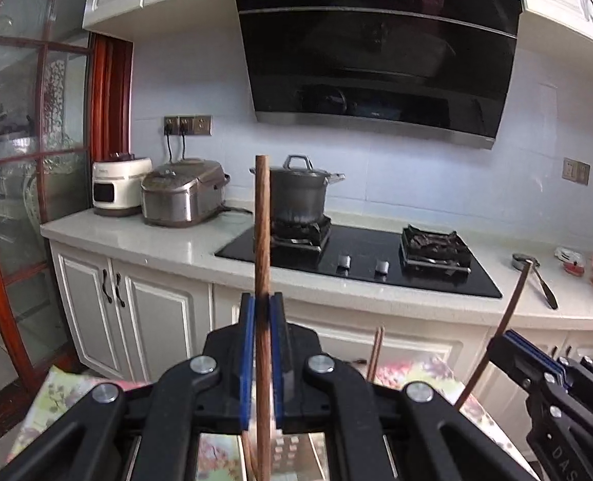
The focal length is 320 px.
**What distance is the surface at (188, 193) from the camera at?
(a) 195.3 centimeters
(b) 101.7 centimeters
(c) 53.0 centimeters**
b

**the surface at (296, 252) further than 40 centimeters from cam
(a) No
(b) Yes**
b

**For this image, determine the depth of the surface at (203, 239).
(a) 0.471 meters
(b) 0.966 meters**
b

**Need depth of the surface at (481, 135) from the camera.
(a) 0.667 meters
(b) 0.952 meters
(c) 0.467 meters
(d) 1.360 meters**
b

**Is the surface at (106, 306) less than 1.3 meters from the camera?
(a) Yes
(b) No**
a

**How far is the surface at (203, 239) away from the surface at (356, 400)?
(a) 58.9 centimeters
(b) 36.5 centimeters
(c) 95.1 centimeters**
c

